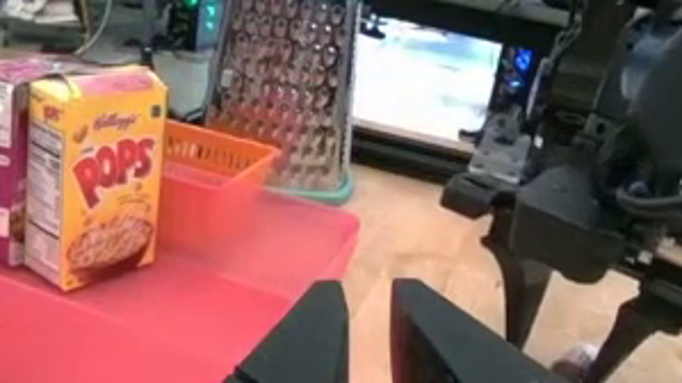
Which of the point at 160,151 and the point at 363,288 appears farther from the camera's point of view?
the point at 363,288

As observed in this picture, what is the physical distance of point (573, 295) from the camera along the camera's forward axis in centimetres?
55.7

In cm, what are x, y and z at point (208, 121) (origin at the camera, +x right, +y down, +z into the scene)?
(-11.7, -6.1, 64.1)

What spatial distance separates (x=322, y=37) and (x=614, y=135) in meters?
0.317

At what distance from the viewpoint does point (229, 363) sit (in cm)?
29.0

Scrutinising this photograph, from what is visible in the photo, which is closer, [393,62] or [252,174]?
[252,174]

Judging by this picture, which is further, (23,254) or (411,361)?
(23,254)

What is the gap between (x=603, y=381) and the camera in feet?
1.376

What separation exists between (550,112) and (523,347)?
0.279m

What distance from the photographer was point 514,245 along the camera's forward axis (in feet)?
1.186

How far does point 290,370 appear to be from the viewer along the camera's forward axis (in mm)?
75

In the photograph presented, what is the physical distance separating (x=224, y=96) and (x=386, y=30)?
72.1 centimetres

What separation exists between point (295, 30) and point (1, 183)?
0.284 metres

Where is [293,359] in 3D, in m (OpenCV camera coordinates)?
(-0.005, 0.018, 0.079)

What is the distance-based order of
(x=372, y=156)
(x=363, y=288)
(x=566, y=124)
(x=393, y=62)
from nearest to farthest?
(x=363, y=288) → (x=566, y=124) → (x=372, y=156) → (x=393, y=62)

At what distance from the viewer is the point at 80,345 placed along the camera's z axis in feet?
1.007

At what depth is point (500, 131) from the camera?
2.715ft

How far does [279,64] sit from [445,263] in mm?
216

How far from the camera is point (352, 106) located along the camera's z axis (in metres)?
0.638

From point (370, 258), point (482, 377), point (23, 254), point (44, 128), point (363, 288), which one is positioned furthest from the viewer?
point (370, 258)

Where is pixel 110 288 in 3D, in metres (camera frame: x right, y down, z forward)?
(-0.142, 0.060, 0.449)

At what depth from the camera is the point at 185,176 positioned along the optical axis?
1.590 ft

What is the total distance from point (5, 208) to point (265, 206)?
15.8cm
